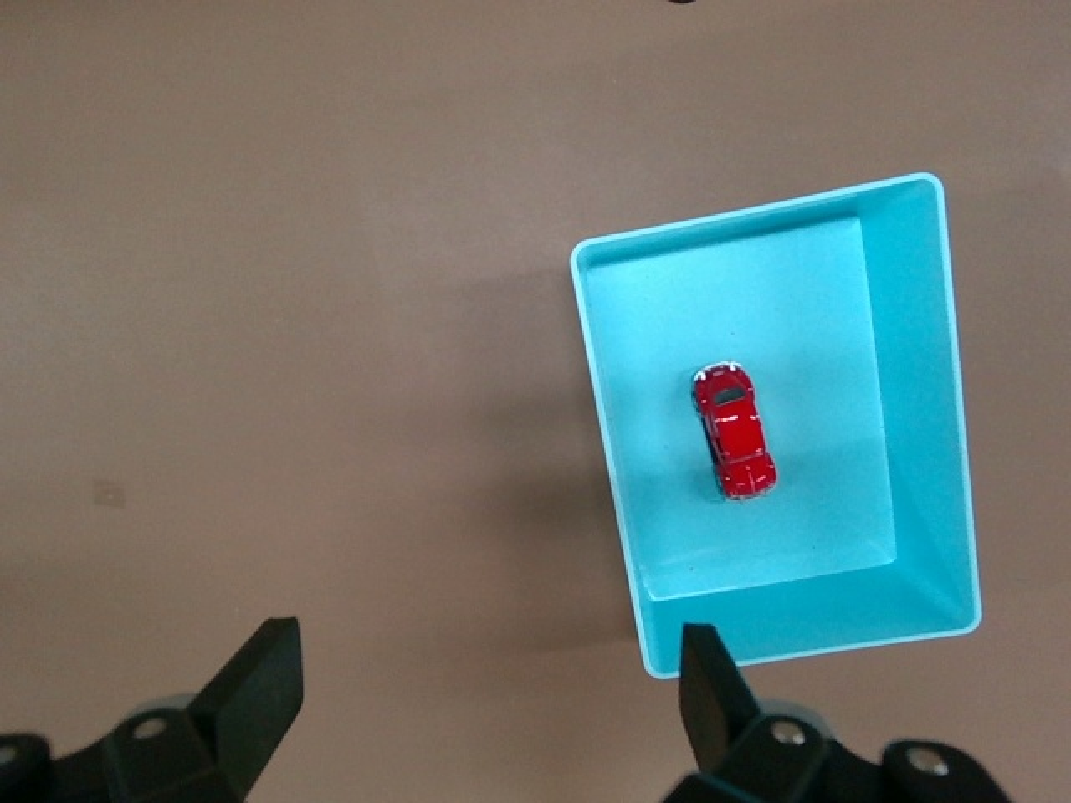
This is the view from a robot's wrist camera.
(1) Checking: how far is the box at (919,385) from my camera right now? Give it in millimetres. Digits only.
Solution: 470
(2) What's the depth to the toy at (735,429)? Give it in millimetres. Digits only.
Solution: 502
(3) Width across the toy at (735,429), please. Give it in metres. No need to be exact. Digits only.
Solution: 0.04
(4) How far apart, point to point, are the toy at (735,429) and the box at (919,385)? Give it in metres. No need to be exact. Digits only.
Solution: 0.13
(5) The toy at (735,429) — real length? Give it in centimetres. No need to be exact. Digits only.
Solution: 11
